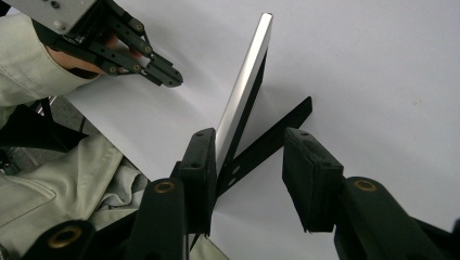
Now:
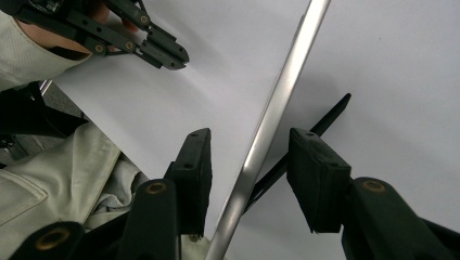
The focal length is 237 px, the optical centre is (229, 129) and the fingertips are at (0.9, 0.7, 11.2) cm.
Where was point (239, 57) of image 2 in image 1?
[223, 78]
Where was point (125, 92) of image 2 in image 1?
[128, 105]
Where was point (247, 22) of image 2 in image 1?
[230, 48]
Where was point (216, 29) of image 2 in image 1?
[204, 55]
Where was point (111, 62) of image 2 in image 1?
[116, 80]
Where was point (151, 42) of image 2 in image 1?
[153, 66]
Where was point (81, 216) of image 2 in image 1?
[86, 212]
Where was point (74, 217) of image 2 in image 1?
[79, 213]
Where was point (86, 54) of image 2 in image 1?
[97, 74]
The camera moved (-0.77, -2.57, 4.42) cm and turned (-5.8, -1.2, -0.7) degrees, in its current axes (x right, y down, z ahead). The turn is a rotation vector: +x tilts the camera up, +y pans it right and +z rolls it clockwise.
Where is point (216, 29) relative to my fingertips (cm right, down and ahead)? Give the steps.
Match in image 1: (204, 55)
Lens distortion: small
Without the rotation = (204, 55) rotated by (5.8, 1.2, 0.7) degrees = (209, 28)
Shift in x = 209 − 216 = -7 px, too small to triangulate
Estimated depth ≈ 25.5 cm
Right of the camera = (x − centre x) × depth ÷ focal length = (216 − 229) × 25.5 ÷ 237 = -1.4 cm
Down from the camera = (y − centre y) × depth ÷ focal length = (29 − 129) × 25.5 ÷ 237 = -10.8 cm
Offset = (right, down, depth) − fingertips = (-1.4, -10.8, 25.5) − (0.9, 0.7, 11.2) = (-2.3, -11.5, 14.3) cm
Between the fingers? no
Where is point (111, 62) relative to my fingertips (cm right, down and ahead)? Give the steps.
Match in image 1: (116, 80)
Lens distortion: small
Without the rotation = (116, 80) rotated by (5.8, 1.2, 0.7) degrees = (120, 54)
Shift in x = 120 − 111 = 9 px, too small to triangulate
Estimated depth ≈ 29.2 cm
Right of the camera ≈ -14.7 cm
Down from the camera ≈ -8.4 cm
Offset = (right, down, depth) − fingertips = (-14.7, -8.4, 29.2) − (0.9, 0.7, 11.2) = (-15.6, -9.1, 18.0) cm
Between the fingers? no
